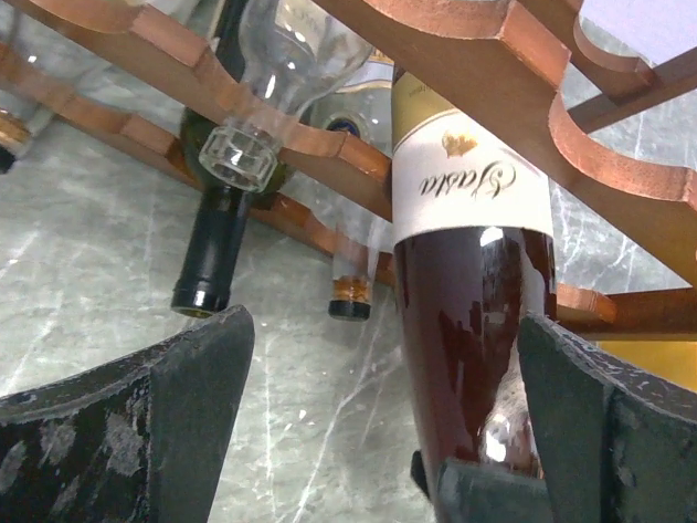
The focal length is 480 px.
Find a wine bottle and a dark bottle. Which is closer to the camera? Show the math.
Wine bottle: pixel (472, 201), depth ≈ 19.1 cm
Dark bottle: pixel (201, 288), depth ≈ 25.7 cm
Comparison: 19.1 < 25.7
Closer: wine bottle
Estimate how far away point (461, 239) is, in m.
0.189
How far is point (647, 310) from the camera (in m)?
0.292
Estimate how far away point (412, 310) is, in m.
0.200
